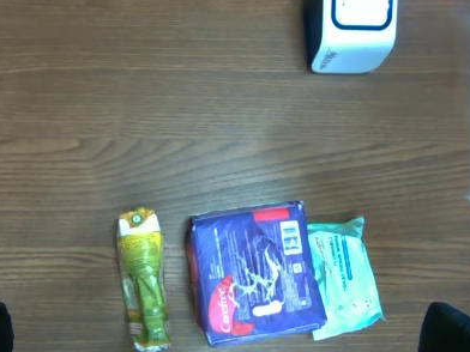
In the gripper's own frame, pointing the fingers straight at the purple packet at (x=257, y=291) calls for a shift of 1.8 inches to the right and 7.2 inches down.
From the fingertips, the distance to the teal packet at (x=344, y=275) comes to 14.0 inches.
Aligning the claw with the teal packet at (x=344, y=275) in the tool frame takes 5.7 inches to the right and 7.7 inches down.
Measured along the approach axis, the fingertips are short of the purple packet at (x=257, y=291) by 8.8 inches.
